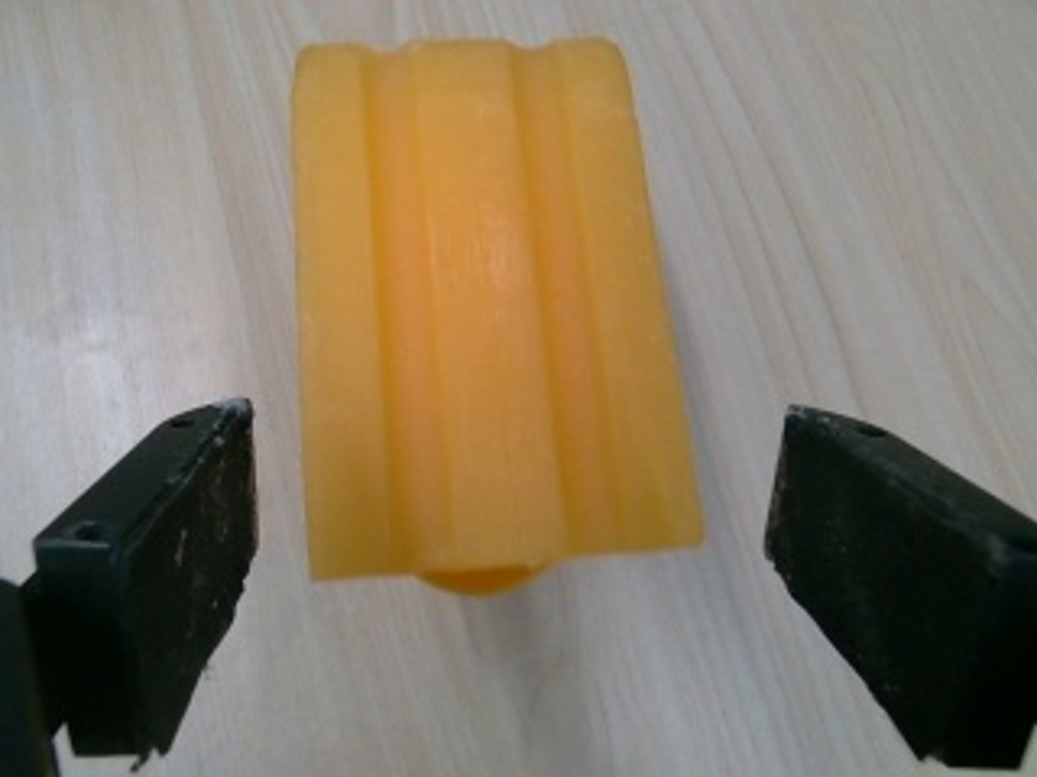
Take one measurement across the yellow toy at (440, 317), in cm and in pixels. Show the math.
Physical size ≈ 6.9 cm
Edges: (299, 325), (665, 306)
Size in the image = √((665 - 299)² + (325 - 306)²) = 366 px
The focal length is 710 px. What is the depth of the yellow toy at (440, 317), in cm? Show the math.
Depth = focal length × physical size / size in the image = 710 × 6.9 / 366 = 13.4 cm
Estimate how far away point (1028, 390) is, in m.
0.229
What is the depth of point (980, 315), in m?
0.234
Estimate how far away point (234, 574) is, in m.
0.088
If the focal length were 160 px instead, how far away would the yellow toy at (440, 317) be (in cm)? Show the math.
Depth = focal length × physical size / size in the image = 160 × 6.9 / 366 = 3.0 cm
